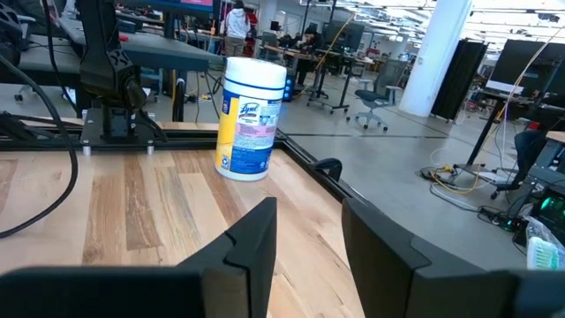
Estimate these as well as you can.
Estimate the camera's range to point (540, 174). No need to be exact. 8 ft
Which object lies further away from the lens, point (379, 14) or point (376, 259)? Point (379, 14)
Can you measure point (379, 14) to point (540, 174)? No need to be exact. 14 ft
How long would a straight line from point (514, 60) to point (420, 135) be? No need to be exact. 7 ft
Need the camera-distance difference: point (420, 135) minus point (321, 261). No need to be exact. 15 ft
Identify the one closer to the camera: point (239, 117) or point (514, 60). Point (239, 117)
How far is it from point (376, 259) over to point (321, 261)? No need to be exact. 1 ft
